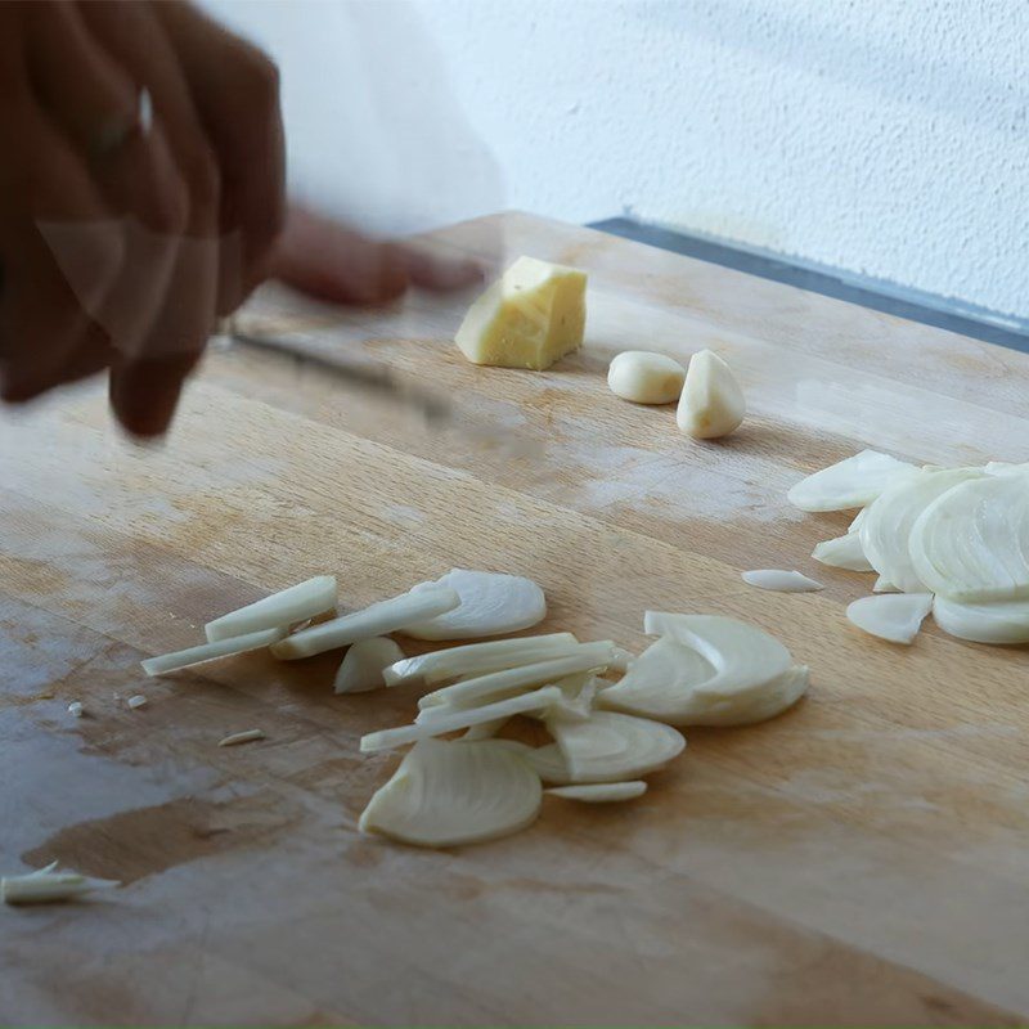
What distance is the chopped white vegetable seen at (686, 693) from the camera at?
46.6 centimetres.
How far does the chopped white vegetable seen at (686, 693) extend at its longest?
3.8 centimetres.
